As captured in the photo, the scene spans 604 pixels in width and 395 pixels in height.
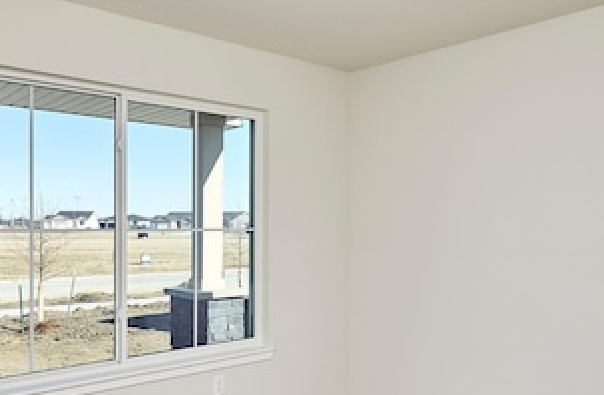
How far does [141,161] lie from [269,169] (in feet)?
2.78

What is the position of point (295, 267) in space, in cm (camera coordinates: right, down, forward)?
(-4, 47, 397)

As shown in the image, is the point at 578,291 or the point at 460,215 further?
the point at 460,215

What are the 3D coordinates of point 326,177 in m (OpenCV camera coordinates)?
(0.17, -0.13, 4.19)

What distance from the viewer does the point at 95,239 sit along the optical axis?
10.4 ft

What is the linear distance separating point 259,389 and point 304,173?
1.44m

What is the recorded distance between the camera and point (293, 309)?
13.0ft

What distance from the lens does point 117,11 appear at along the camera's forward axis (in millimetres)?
3135

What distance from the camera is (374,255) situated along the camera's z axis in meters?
4.10

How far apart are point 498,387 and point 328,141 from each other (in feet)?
6.42

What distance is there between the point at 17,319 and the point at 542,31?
307cm

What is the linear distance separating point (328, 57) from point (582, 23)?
5.04 feet

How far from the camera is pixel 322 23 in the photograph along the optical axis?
10.7 feet

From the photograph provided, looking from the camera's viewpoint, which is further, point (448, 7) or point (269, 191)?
point (269, 191)

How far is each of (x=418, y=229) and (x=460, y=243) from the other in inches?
12.9

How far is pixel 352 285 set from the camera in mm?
4257

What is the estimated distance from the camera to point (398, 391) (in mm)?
3898

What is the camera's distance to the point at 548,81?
3184 mm

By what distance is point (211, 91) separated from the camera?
357 centimetres

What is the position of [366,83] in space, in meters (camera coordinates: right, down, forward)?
(0.45, -0.79, 4.23)

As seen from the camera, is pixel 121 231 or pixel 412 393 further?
pixel 412 393
